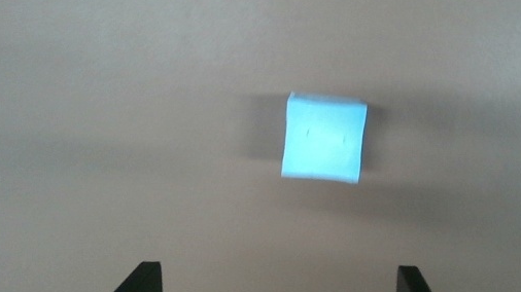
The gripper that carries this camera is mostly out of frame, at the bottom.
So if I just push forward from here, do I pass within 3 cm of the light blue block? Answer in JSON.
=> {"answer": false}
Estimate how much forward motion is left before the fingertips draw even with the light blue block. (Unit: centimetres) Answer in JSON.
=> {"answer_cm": 14.8}
